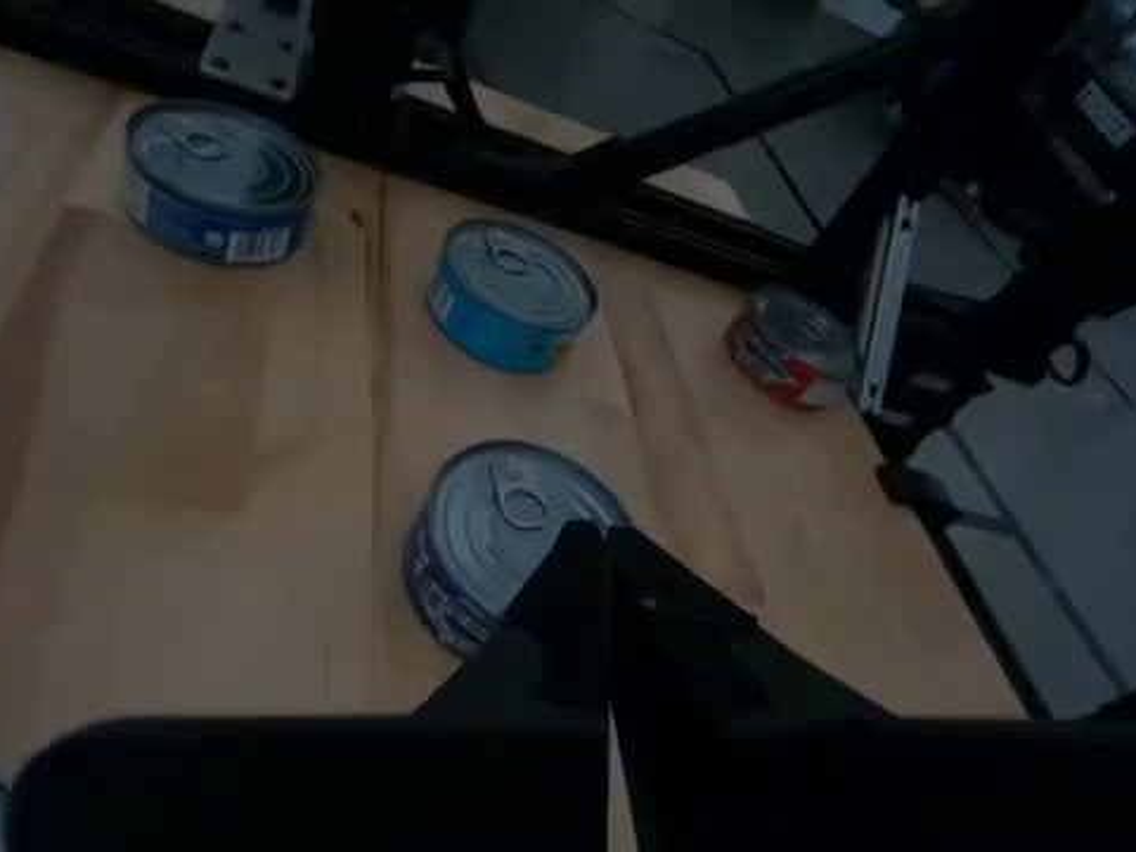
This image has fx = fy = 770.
To slide the blue-sided tin seen at x=223, y=176 to the horizontal centre of the photo, which way should it move, left or right?
Answer: right
Where would you grab the blue-sided tin seen at x=223, y=176, its left or right side, to pull it out toward the nearest side edge of the image?
Answer: left
